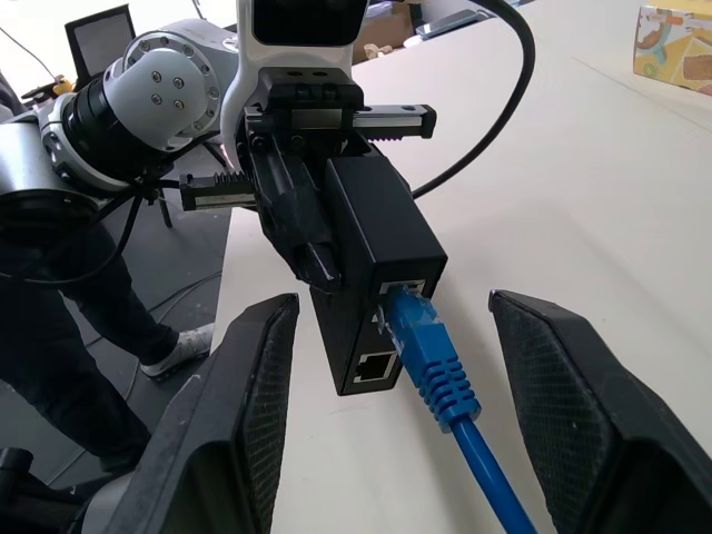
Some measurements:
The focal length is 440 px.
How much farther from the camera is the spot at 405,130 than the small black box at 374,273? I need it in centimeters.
7.6 cm

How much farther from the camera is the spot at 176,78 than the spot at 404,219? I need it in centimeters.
10.7 cm

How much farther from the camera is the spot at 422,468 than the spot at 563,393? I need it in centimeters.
13.1 cm

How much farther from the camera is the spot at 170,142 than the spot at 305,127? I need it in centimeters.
9.1 cm

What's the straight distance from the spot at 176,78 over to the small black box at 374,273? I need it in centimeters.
18.1 cm

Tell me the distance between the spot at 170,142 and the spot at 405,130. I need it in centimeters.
14.3 cm

